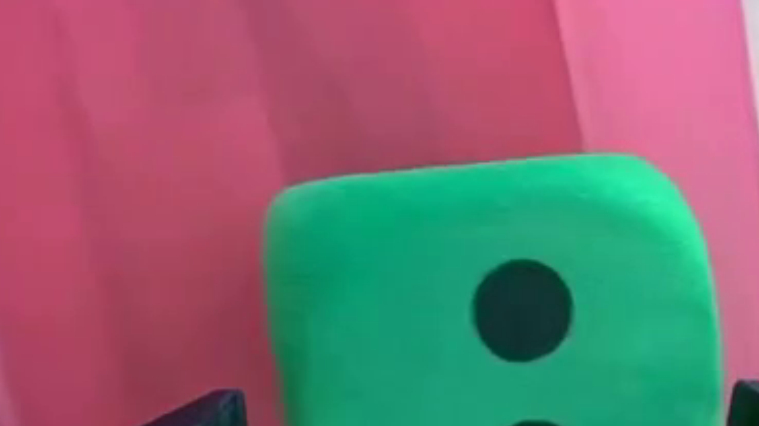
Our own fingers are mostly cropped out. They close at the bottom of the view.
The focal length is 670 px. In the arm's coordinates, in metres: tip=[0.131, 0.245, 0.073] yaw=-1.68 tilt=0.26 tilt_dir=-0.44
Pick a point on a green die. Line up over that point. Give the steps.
Green die: at (492, 289)
Where the gripper would land: (505, 422)
Error right in the image: about -0.002 m
Error up in the image: about 0.022 m
Image right, in the arm's axes = (cos(yaw), sin(yaw)) = (cos(-1.68), sin(-1.68)) = (-0.109, -0.994)
Image up, in the arm's axes = (-sin(yaw), cos(yaw)) = (0.994, -0.109)
Move = error right * image right + error up * image up = -0.002 * (-0.109, -0.994) + 0.022 * (0.994, -0.109) = (0.022, 0.000) m
New position = tip + move = (0.131, 0.245) + (0.022, 0.000) = (0.153, 0.245) m
Length of the move = sqrt(0.022^2 + 0.000^2) = 0.022 m
Lined up before the move (within 0.02 m)? 0.022 >= 0.02, so no
